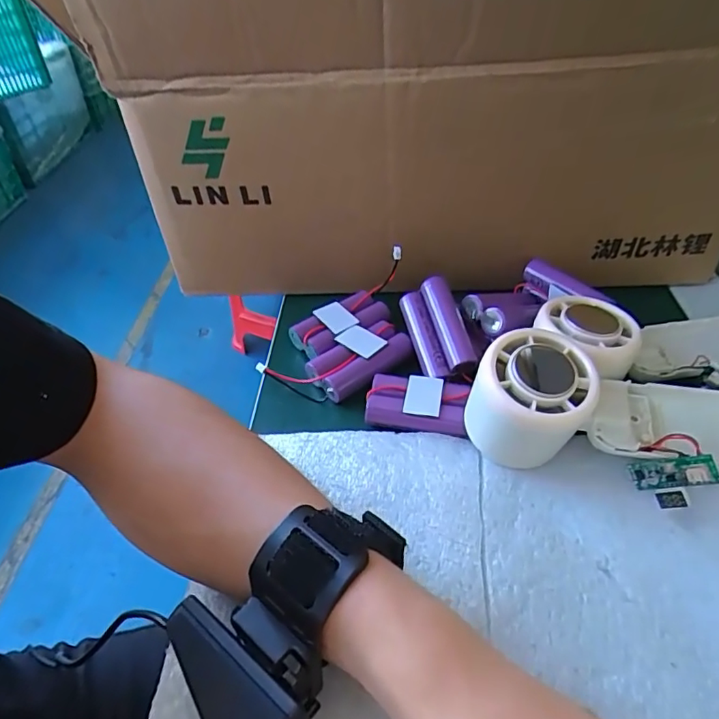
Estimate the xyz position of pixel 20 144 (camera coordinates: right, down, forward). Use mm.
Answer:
(-1370, -866, 2116)

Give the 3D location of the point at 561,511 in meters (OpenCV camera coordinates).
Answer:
(0.101, 0.076, 0.261)

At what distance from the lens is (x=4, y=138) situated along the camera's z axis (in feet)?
6.781

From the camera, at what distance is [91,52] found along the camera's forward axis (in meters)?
0.294

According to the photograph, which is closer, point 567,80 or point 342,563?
point 342,563

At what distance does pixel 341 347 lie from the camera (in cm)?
34.6

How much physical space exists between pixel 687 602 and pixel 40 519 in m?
1.233

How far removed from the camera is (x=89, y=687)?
391mm

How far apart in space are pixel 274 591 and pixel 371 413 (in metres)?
0.140

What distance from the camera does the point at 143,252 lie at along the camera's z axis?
75.18 inches

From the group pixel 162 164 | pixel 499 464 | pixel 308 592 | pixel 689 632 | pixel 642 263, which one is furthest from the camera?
pixel 642 263

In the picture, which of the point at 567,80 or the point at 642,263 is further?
the point at 642,263

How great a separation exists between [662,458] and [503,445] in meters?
0.076

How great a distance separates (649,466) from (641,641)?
0.267ft

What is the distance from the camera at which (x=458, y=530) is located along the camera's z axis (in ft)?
0.834

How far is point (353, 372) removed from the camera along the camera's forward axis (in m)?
0.334

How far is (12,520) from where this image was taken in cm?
103.3

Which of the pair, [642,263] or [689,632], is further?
[642,263]

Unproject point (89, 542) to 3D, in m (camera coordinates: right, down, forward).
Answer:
(-0.554, 0.376, 1.075)

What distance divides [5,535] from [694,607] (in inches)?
46.67

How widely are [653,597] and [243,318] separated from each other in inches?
48.12

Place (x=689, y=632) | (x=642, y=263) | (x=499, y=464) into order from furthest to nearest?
(x=642, y=263) → (x=499, y=464) → (x=689, y=632)

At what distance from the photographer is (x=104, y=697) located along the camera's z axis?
0.386 metres
